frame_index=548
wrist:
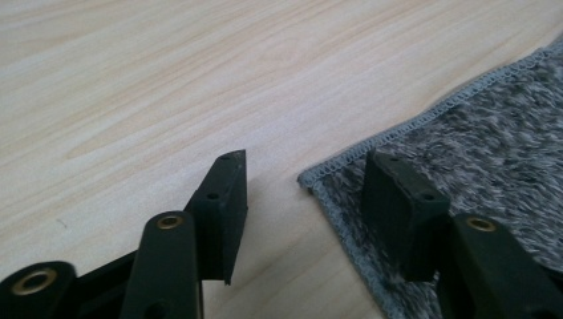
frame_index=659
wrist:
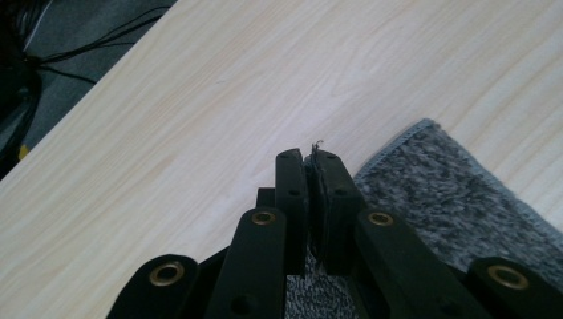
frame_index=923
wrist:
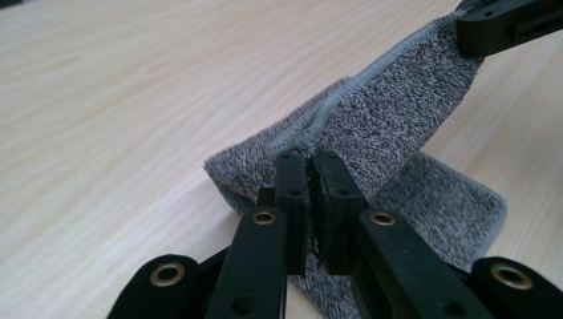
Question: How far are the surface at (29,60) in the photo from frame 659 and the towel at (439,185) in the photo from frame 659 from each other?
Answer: 69.0in

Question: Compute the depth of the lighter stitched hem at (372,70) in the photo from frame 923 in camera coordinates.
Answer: 4.4in

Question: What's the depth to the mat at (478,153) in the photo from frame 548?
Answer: 4.6in

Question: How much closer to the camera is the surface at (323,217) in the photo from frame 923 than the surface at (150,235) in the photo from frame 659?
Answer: 4.8in

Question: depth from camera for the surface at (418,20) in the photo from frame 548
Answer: 5.7in

